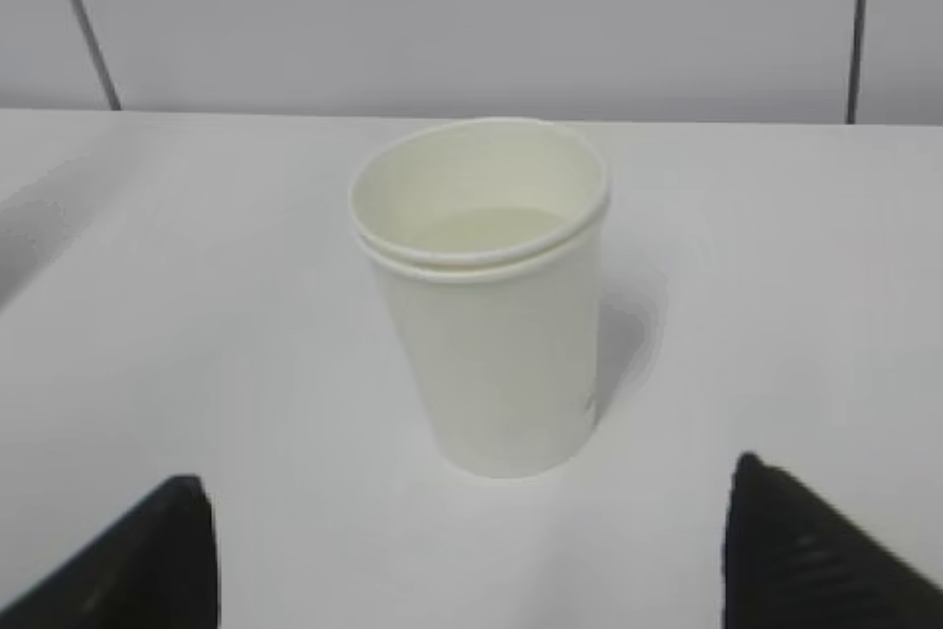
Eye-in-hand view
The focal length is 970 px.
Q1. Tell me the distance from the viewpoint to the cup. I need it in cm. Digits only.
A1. 24.0

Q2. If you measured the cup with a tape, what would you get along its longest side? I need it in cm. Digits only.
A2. 10.5

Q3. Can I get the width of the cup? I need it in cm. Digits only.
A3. 5.9

